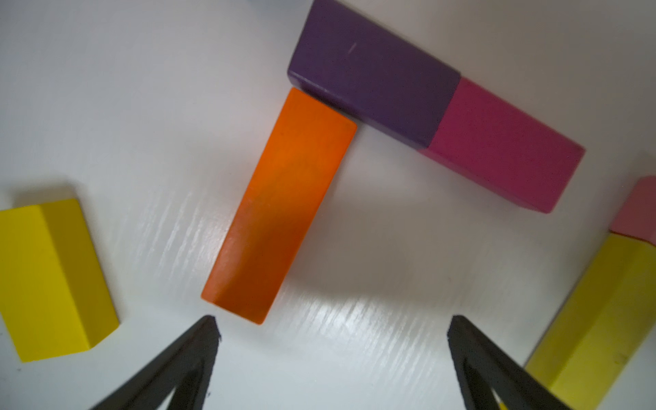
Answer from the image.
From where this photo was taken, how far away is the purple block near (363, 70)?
8.7 cm
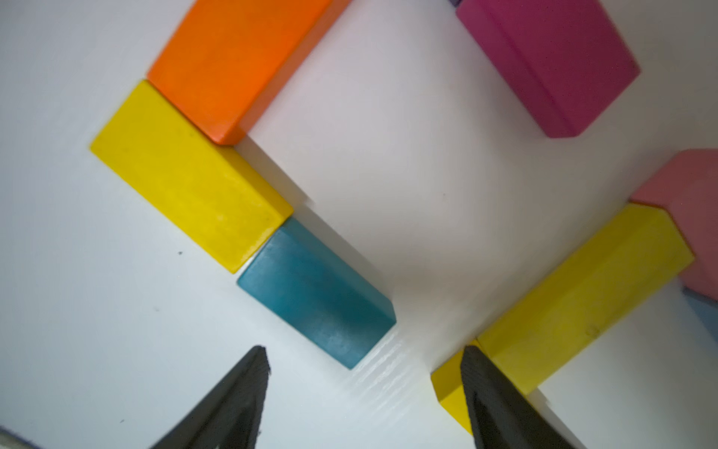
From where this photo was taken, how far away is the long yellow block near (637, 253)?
10.2 cm
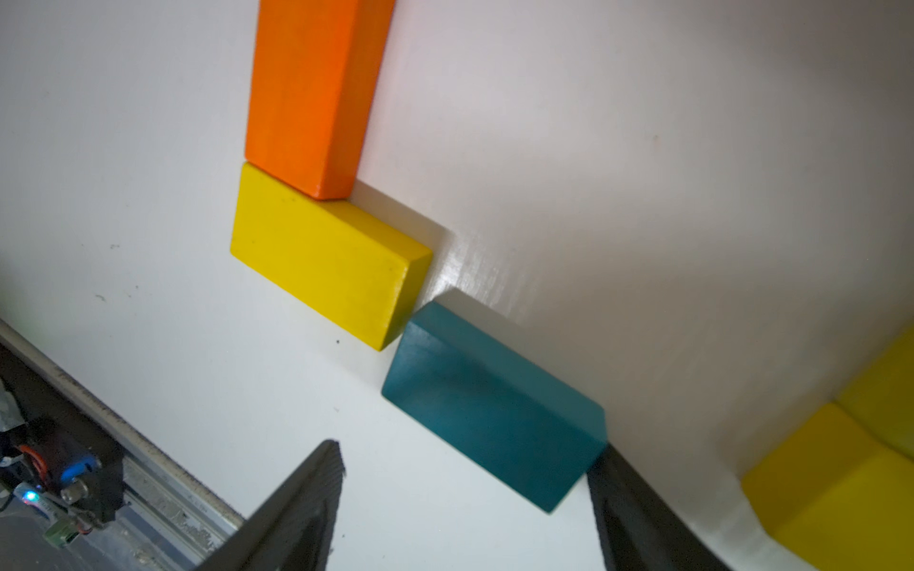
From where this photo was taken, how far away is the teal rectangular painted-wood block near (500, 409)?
8.3 cm
